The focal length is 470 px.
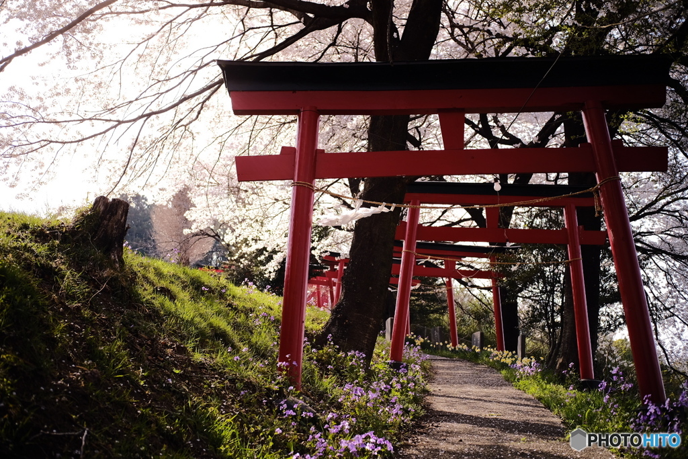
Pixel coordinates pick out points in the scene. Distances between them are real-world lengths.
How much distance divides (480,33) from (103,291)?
932cm

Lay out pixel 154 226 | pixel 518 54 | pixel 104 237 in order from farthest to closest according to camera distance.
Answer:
pixel 154 226 > pixel 518 54 > pixel 104 237

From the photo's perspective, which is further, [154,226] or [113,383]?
[154,226]

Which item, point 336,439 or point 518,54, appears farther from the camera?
point 518,54

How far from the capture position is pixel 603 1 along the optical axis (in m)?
6.31

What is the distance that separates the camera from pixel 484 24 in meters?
9.19

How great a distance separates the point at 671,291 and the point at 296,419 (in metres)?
11.5

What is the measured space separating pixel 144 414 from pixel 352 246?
4483 millimetres

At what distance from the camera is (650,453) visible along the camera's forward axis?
3.76 metres

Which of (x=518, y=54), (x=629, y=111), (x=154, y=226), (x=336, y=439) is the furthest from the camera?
(x=154, y=226)

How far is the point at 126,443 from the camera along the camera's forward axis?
2418 mm

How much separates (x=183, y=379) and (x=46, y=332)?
104 centimetres

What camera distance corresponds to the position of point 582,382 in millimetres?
7445

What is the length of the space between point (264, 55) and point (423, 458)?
538 centimetres

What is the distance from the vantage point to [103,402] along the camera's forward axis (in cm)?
266

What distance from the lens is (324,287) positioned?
28.3 metres

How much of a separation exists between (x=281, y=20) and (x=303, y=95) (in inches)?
260

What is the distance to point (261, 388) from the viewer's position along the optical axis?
13.5 feet

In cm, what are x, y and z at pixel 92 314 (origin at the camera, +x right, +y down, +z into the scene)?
(-193, 65, 362)

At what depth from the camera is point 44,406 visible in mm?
2320

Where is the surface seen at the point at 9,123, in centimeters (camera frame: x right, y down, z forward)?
(-493, -155, 693)

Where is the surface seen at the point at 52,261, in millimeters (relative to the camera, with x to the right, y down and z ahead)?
(-2465, 267, 3986)

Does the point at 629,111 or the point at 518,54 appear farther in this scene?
the point at 518,54
